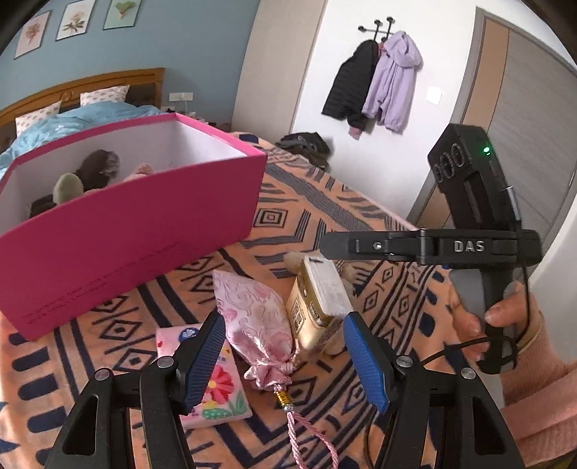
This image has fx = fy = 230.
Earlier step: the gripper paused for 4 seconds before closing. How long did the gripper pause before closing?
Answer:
It paused for 4 seconds.
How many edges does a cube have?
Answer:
A cube has 12 edges.
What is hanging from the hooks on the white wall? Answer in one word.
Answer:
Jackets
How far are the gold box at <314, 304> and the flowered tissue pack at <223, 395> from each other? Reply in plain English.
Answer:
I get 8.1 centimetres.
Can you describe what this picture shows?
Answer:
A hand holds a black gripper device over a patterned bedspread in a bedroom, with its jaws around a small gold and white box beside a pink pouch, a flowered pack and a large open pink box.
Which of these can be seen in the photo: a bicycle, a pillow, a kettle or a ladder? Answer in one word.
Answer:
Pillow
